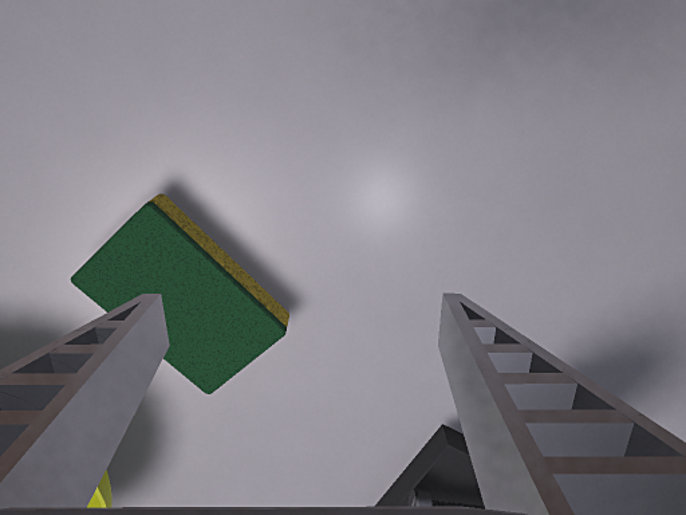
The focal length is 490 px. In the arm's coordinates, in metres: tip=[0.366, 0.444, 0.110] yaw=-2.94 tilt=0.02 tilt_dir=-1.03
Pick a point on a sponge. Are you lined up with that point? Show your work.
Sponge: pixel (192, 289)
Going straight down, the gripper lands at: (325, 174)
Gap right in the picture ≈ -0.079 m
Gap up in the picture ≈ -0.063 m
Picture right, in the arm's axes = (cos(yaw), sin(yaw)) = (cos(-2.94), sin(-2.94)) = (-0.980, -0.200)
Picture up, in the arm's axes = (-sin(yaw), cos(yaw)) = (0.200, -0.980)
Move = gap right · picture right + gap up · picture up = -0.079 · (-0.980, -0.200) + (-0.063) · (0.200, -0.980) = (0.065, 0.078) m
New position = tip + move = (0.366, 0.444) + (0.065, 0.078) = (0.431, 0.522) m
Distance to move = √(0.065² + 0.078²) = 0.102 m
Lined up (within 0.02 m)? 0.102 ≥ 0.02, so no
